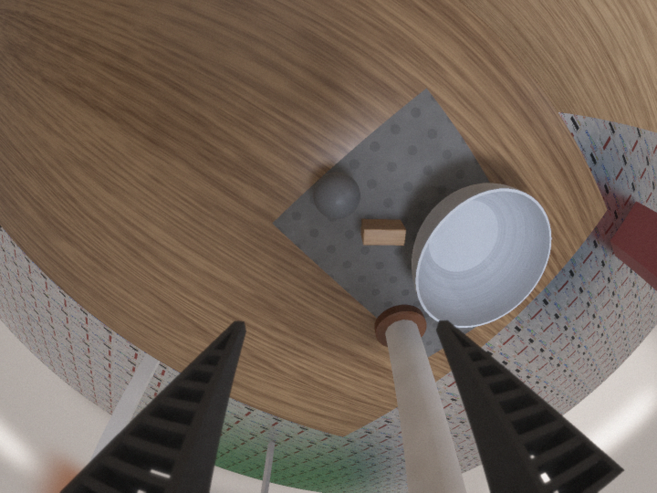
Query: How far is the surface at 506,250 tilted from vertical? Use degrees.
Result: 42
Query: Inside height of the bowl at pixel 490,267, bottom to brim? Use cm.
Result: 8.5
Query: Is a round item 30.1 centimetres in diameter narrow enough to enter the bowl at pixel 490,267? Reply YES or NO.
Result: NO
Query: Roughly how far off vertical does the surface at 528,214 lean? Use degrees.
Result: 17
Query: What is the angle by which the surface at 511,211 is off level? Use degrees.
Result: 52
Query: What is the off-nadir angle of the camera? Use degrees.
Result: 27
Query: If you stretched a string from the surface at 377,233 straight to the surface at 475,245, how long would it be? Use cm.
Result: 17.1
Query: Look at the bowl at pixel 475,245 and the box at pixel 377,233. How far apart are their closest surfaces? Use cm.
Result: 1.3
